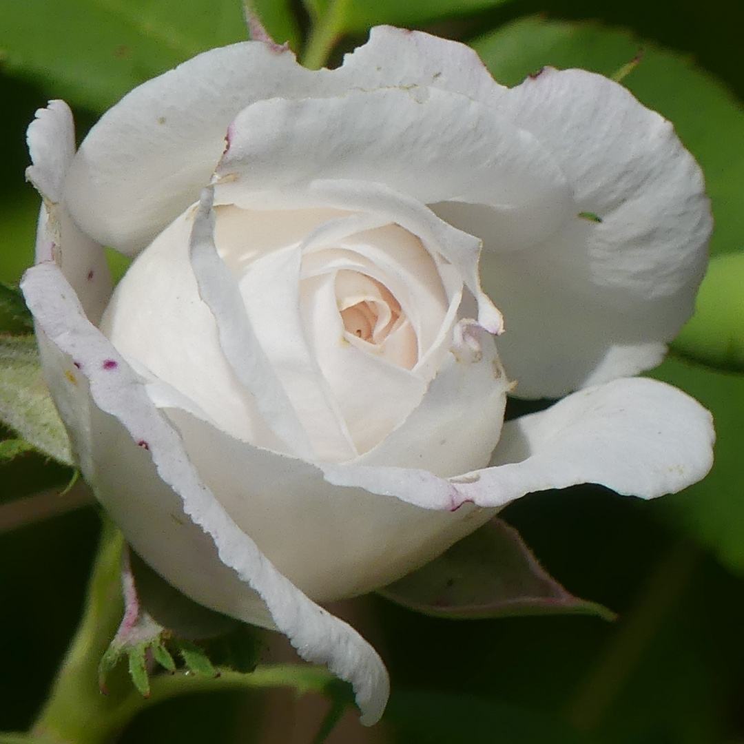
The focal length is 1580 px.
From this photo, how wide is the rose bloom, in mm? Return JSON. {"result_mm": 55}
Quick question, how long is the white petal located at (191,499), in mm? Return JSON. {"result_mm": 42}
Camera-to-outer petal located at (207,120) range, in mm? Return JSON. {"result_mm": 130}
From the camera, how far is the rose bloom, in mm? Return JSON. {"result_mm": 135}
